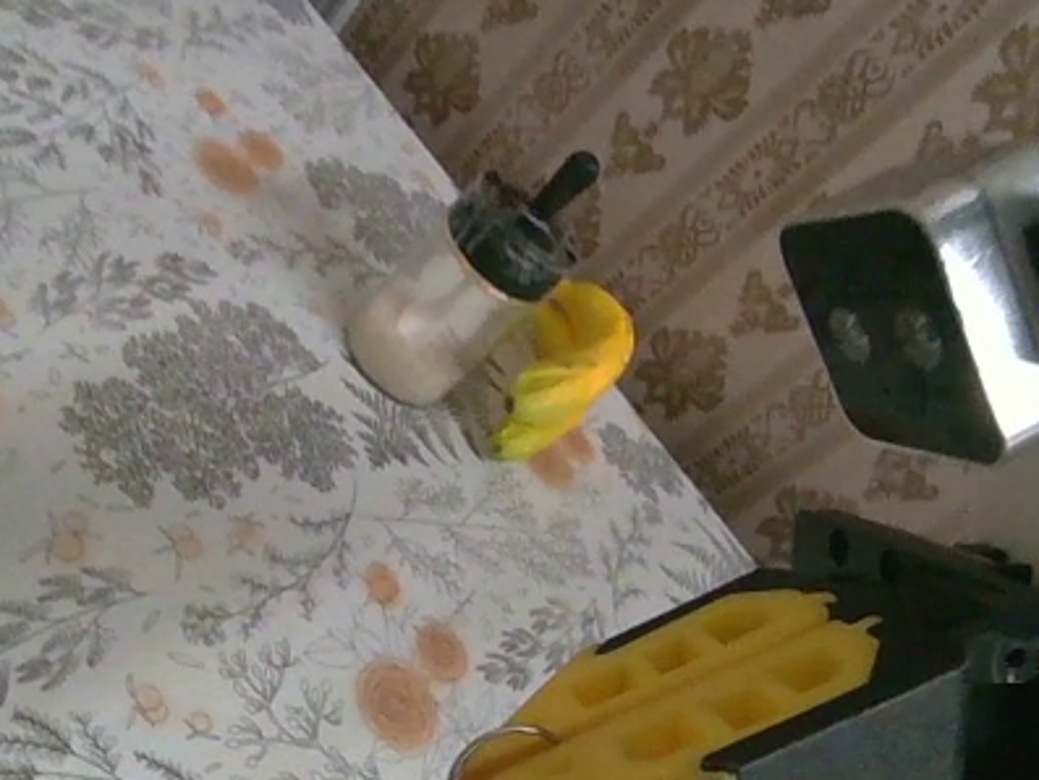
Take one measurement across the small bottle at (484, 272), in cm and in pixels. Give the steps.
Real span ~ 6.2 cm
Edges: (433, 225), (529, 313)
Span in pixels = sqrt((529 - 433)**2 + (313 - 225)**2) = 130 px
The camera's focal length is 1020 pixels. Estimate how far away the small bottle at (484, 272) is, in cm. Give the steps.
Distance = focal length * real span / span in pixels = 1020 * 6.2 / 130 = 48.6 cm
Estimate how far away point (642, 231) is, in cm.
71.0
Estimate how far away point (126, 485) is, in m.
0.385
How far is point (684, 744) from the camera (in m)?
0.142
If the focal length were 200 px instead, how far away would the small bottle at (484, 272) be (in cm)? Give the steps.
Distance = focal length * real span / span in pixels = 200 * 6.2 / 130 = 9.5 cm
